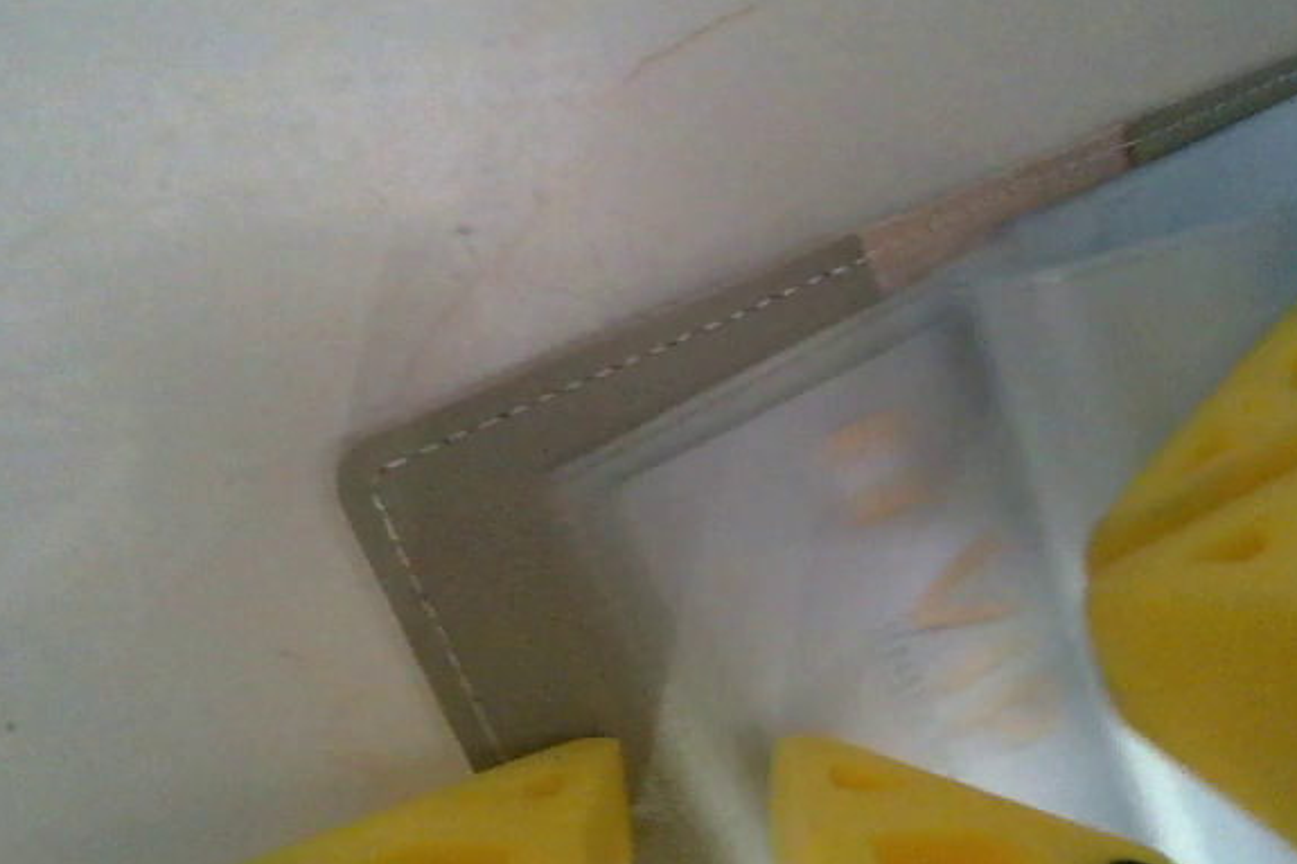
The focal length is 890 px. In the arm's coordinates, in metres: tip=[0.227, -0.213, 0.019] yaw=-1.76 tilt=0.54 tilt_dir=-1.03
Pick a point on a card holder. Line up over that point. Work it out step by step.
Card holder: at (486, 565)
Where the gripper would land: (676, 760)
Gap right in the picture ≈ -0.019 m
Gap up in the picture ≈ 0.024 m
Picture right, in the arm's axes = (cos(yaw), sin(yaw)) = (cos(-1.76), sin(-1.76)) = (-0.188, -0.982)
Picture up, in the arm's axes = (-sin(yaw), cos(yaw)) = (0.982, -0.188)
Move = gap right * picture right + gap up * picture up = -0.019 * (-0.188, -0.982) + 0.024 * (0.982, -0.188) = (0.027, 0.014) m
New position = tip + move = (0.227, -0.213) + (0.027, 0.014) = (0.254, -0.199) m
Length of the move = sqrt(0.027^2 + 0.014^2) = 0.030 m
Already lined up (within 0.02 m)? 0.030 >= 0.02, so no
